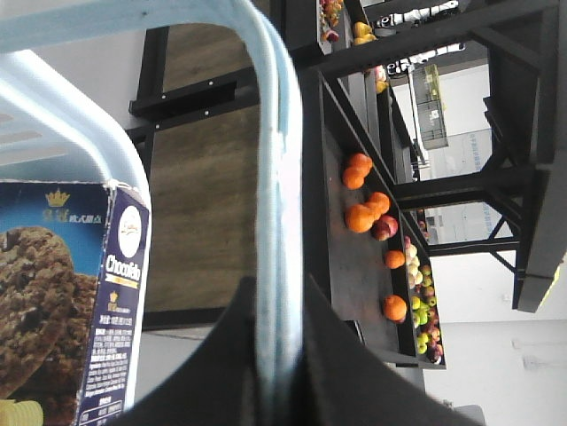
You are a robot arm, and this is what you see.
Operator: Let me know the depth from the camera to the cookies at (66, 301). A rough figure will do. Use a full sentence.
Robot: From where the picture was taken, the cookies at (66, 301) are about 9in away.
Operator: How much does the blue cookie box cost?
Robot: I can't tell the price of the cookie box from this photo.
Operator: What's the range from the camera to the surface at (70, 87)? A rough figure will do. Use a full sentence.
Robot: The camera is separated from the surface at (70, 87) by 8in.
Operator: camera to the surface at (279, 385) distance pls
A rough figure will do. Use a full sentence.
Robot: From the lens, the surface at (279, 385) is about 3in away.
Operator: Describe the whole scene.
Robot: A pale blue plastic basket fills the near part of the view, with a blue box of chocolate cookies inside it. Beyond it is a dark display stand with oranges and other red, yellow and green fruit on it. The floor and walls in the background are light coloured, and the view is tilted.
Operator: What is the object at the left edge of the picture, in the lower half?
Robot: It is a blue box of chocolate cookies with a picture of a cookie on the front.
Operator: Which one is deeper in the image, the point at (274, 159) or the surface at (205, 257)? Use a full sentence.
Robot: When the surface at (205, 257) and the point at (274, 159) are compared by camera distance, the farther is the surface at (205, 257).
